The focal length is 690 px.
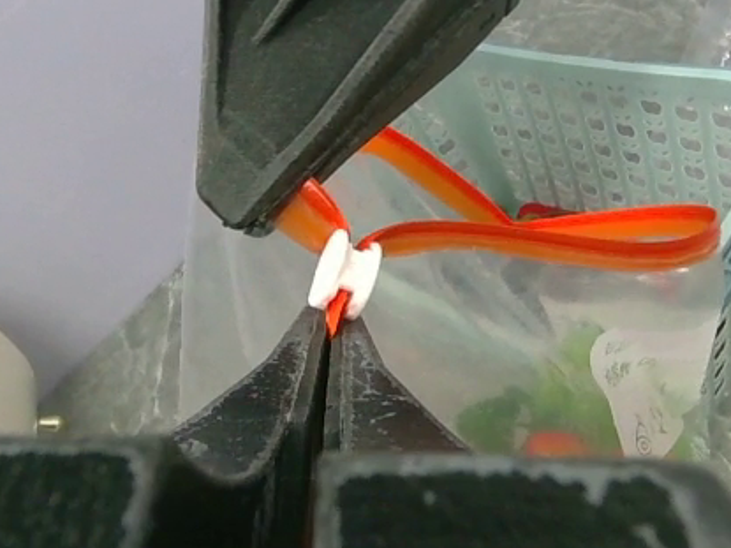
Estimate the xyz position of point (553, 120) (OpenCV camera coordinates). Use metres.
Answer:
(0.132, -0.108, 0.479)

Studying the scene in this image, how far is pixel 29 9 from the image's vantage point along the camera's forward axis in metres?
0.602

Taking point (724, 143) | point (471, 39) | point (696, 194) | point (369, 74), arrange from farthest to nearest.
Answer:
point (696, 194)
point (724, 143)
point (471, 39)
point (369, 74)

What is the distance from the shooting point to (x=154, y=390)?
67.8 cm

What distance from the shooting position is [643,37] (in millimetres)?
667

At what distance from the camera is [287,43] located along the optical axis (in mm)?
131

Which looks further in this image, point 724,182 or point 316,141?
point 724,182

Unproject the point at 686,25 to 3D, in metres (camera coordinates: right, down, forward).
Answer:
(0.310, -0.240, 0.652)

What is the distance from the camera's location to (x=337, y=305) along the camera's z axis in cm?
13.7

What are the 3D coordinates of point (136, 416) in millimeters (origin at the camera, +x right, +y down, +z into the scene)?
(-220, 136, 666)

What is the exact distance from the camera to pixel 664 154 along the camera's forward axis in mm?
429

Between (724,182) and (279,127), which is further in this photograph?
(724,182)

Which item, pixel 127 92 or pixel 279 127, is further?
pixel 127 92

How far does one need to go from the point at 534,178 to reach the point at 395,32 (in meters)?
0.442

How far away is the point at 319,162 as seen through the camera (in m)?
0.137

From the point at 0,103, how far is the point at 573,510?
27.50 inches

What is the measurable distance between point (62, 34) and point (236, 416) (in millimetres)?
641

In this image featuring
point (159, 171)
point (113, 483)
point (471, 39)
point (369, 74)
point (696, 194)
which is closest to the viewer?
point (113, 483)

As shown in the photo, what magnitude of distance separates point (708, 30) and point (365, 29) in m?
0.624

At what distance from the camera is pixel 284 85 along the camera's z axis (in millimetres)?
131

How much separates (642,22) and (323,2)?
0.656 metres

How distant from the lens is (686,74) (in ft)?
1.226

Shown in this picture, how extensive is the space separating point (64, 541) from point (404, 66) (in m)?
0.118
